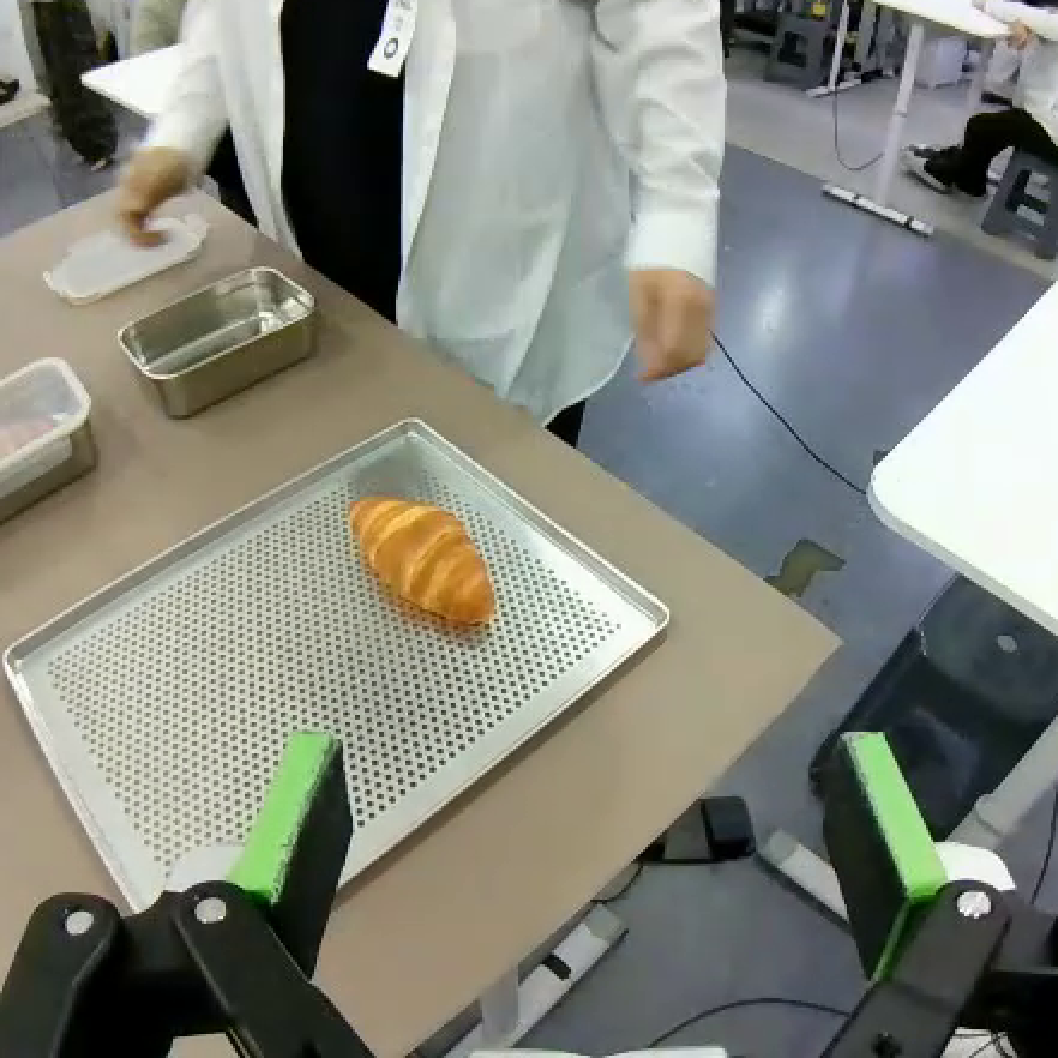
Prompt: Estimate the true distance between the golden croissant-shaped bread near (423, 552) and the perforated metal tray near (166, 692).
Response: Roughly 0.210 m.

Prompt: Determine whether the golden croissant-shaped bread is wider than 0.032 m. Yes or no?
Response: Yes.

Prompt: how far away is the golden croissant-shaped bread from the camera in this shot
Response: Roughly 0.596 m.

